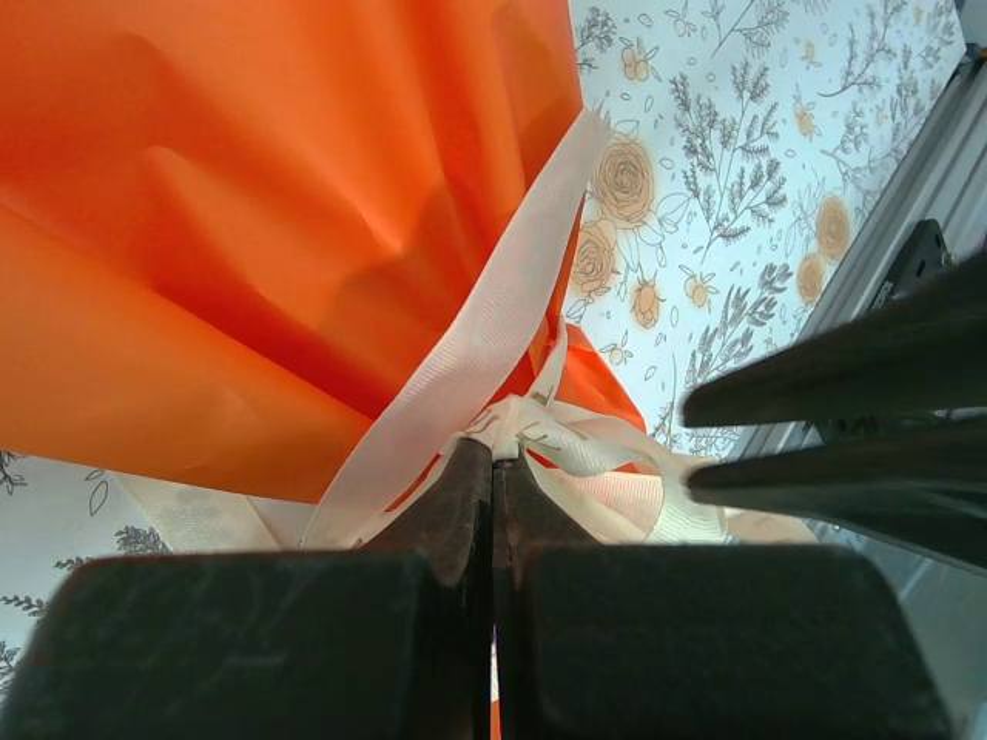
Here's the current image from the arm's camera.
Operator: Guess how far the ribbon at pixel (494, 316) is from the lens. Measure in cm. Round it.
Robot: 14 centimetres
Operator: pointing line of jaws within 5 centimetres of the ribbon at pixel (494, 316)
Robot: Yes
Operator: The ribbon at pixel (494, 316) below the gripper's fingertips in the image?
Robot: No
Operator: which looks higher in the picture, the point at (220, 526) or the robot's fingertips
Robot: The robot's fingertips
